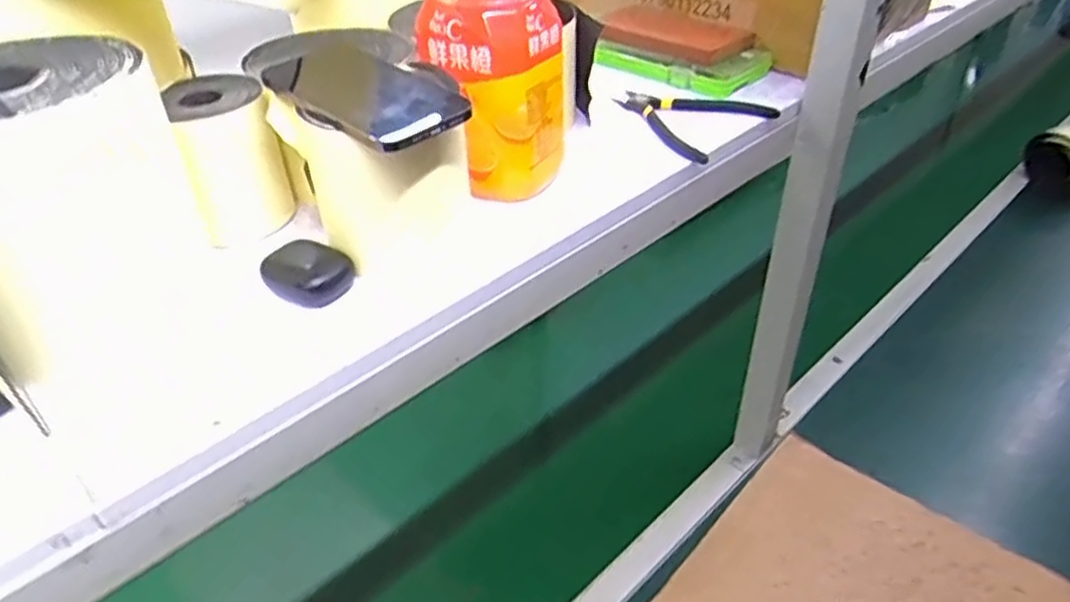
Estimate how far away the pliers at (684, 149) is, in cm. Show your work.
Edge pixels: (612, 99), (780, 113)
Actual span across the view ≈ 16.0 cm
Span in the image = √((780 - 612)² + (113 - 99)²) = 169 px
Focal length ≈ 730 px
Depth = focal length · actual span / span in the image = 730 · 16.0 / 169 = 69.1 cm
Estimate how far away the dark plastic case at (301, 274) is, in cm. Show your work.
Edge pixels: (259, 274), (355, 274)
Actual span across the view ≈ 6.5 cm
Span in the image = 355 - 259 = 96 px
Depth = focal length · actual span / span in the image = 730 · 6.5 / 96 = 49.4 cm
